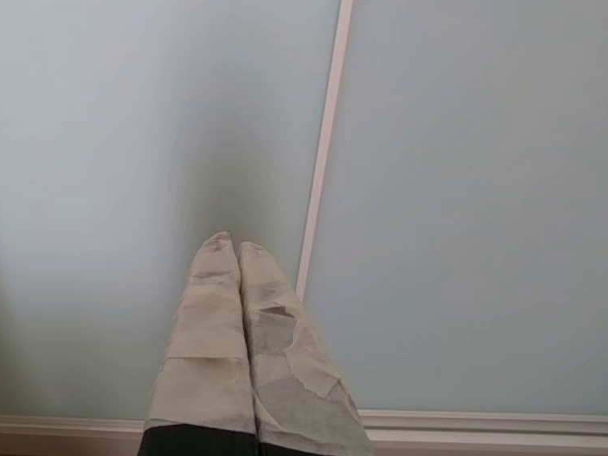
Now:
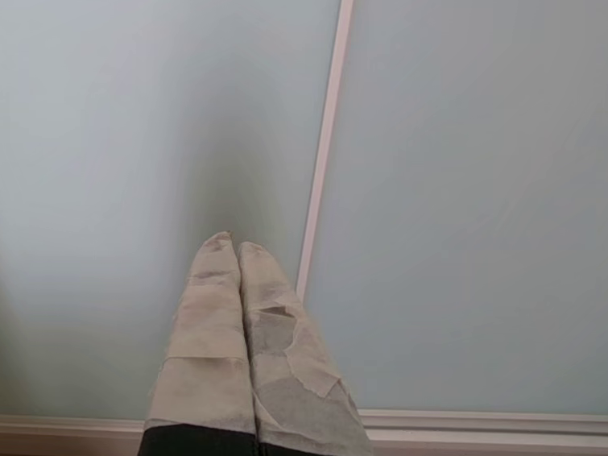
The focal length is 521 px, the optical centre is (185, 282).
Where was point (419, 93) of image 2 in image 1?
[419, 94]
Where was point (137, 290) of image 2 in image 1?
[136, 291]
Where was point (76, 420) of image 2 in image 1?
[75, 420]
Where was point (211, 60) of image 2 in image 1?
[211, 61]
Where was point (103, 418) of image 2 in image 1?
[103, 419]
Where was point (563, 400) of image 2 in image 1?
[563, 400]
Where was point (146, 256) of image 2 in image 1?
[146, 257]
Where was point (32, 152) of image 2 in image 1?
[31, 153]
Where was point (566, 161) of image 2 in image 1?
[566, 162]
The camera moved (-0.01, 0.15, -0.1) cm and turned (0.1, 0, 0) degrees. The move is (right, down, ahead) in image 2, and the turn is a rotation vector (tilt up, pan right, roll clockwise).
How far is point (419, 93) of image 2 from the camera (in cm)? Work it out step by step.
Match in image 1: (419, 94)
Lens distortion: small
Without the rotation = (419, 94) rotated by (-0.1, 0, 0) degrees = (419, 95)
Shift in y = 95 − 93 = 2 px, too small to triangulate
Depth ≈ 56.3 cm
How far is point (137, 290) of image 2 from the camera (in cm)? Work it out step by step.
Match in image 1: (136, 291)
Lens distortion: small
Without the rotation = (136, 291) rotated by (-0.1, 0, 0) degrees = (136, 292)
Shift in y = 292 − 290 = 2 px, too small to triangulate
Depth ≈ 73.8 cm
